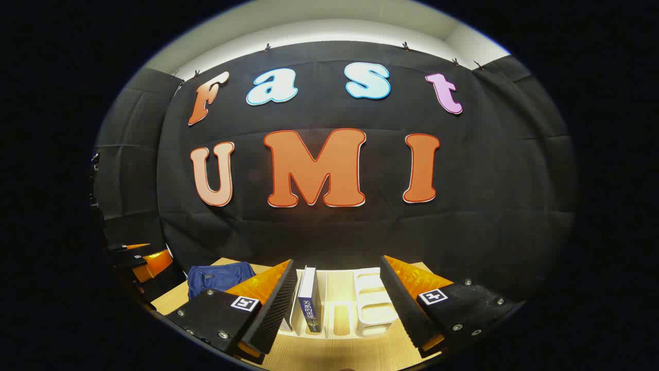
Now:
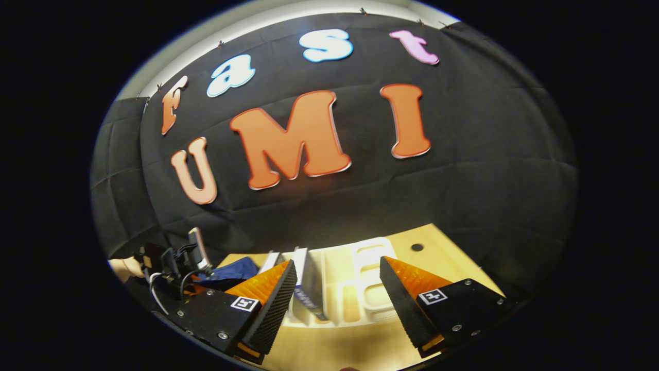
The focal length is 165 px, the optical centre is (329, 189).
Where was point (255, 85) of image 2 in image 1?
[295, 106]
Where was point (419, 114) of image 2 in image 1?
[432, 165]
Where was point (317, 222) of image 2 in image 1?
[320, 246]
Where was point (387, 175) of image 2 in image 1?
[393, 216]
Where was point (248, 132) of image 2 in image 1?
[280, 151]
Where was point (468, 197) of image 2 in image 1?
[460, 242]
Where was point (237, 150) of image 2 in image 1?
[263, 164]
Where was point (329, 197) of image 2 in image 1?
[338, 226]
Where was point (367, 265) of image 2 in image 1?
[366, 288]
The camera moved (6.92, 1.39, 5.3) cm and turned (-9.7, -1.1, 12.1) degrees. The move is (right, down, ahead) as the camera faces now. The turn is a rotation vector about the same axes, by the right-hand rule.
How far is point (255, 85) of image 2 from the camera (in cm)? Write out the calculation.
In image 1: (295, 106)
Lens distortion: too large to triangulate
Depth by eye ≈ 43.3 cm
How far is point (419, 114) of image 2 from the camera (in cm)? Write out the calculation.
In image 1: (432, 165)
Lens distortion: too large to triangulate
Depth by eye ≈ 52.1 cm
